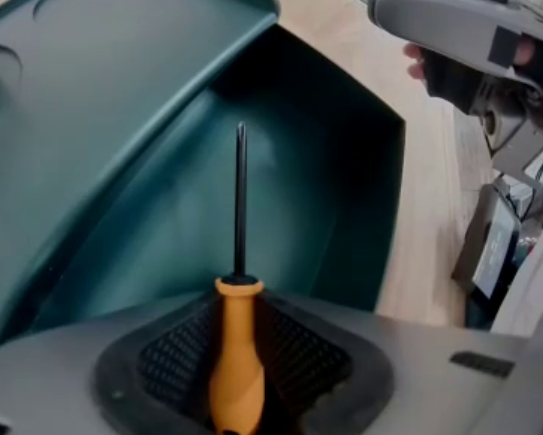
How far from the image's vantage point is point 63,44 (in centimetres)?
5.4

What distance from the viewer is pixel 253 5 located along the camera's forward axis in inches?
3.95

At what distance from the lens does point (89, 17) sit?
0.061 m

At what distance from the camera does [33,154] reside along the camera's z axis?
4.7 centimetres

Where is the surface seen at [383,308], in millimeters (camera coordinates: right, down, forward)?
(86, 70, 166)

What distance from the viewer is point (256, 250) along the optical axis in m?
0.135

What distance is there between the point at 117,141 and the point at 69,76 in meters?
0.040

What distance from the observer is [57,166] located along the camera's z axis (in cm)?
5.0

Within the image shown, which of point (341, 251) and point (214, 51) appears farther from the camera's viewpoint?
point (341, 251)

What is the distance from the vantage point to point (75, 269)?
0.306 ft

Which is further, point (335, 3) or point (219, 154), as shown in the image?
point (335, 3)

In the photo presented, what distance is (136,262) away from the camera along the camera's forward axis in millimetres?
107

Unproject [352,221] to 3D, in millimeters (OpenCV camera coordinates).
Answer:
(52, 4, 146)

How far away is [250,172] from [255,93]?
0.069 meters

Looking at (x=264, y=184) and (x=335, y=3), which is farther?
(x=335, y=3)

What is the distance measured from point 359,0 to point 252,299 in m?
0.580

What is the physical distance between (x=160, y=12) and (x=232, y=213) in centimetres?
11.8

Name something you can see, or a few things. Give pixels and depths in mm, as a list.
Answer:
- screwdriver [237,347]: 103 mm
- drawer [202,204]: 128 mm
